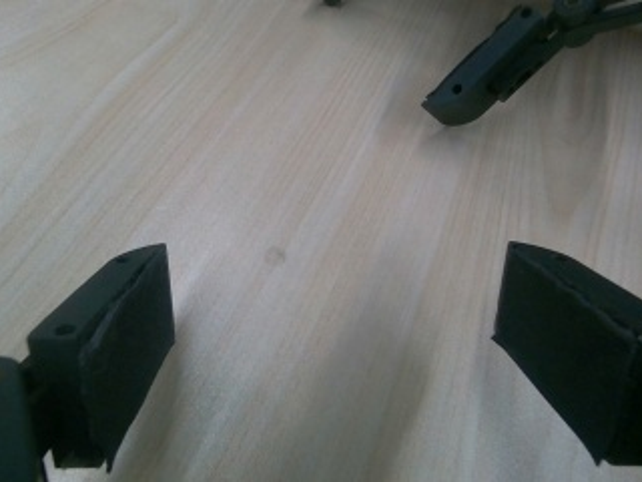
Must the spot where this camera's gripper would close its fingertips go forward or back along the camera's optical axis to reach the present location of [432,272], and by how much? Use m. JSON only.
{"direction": "forward", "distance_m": 0.020}

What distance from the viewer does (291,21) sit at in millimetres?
183

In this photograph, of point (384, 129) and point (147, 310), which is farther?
point (384, 129)

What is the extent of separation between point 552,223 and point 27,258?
16.4 centimetres

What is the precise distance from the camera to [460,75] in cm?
14.0

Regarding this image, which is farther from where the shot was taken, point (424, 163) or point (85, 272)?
point (424, 163)

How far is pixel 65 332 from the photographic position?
0.063 m

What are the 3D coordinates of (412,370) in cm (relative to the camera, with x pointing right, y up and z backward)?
(2.4, -3.5, -11.8)

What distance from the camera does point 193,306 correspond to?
114 mm

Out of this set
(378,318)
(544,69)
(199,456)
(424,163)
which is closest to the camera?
(199,456)

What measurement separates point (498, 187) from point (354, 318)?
0.076 m

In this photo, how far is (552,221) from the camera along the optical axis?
0.154m

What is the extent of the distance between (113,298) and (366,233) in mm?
83

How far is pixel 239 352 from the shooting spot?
0.111 metres

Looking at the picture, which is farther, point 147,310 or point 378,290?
point 378,290

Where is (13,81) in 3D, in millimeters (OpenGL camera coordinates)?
(-104, 54, -139)

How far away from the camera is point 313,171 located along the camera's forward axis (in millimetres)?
145

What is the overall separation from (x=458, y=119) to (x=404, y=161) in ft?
0.072

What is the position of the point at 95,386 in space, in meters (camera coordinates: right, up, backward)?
(-0.034, -0.022, -0.063)

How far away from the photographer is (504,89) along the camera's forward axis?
138mm

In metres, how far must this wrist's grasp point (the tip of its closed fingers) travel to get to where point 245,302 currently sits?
0.025

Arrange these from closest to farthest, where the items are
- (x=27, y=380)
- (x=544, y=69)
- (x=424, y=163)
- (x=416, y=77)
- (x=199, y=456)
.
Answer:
(x=27, y=380) < (x=199, y=456) < (x=424, y=163) < (x=416, y=77) < (x=544, y=69)

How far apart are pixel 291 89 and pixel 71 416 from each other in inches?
5.22

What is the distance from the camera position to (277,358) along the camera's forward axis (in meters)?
0.112

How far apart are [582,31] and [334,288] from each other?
0.108m

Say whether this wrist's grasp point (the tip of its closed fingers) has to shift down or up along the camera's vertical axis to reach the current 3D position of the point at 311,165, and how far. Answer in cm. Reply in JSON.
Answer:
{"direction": "up", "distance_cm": 3.3}

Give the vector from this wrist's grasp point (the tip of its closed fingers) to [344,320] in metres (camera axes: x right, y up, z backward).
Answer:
(0.004, -0.014, -0.007)
